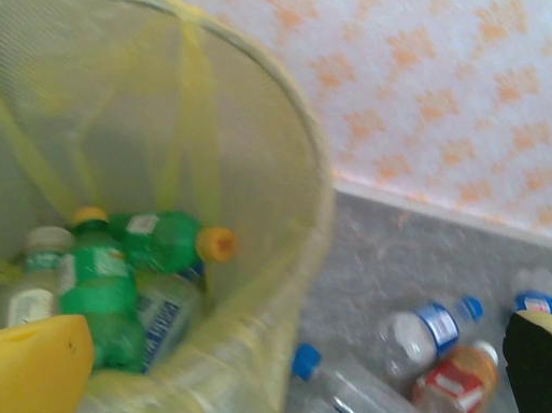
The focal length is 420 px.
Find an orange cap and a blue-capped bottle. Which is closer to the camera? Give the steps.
Orange cap: at (216, 242), depth ≈ 36.5 cm
Blue-capped bottle: at (415, 338), depth ≈ 45.0 cm
Comparison: 36.5 < 45.0
Answer: orange cap
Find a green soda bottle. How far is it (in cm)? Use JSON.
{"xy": [97, 289], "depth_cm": 32.8}
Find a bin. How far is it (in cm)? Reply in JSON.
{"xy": [104, 96], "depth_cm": 33.1}
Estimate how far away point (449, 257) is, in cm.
60.5
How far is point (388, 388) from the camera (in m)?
0.413
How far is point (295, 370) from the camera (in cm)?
41.6
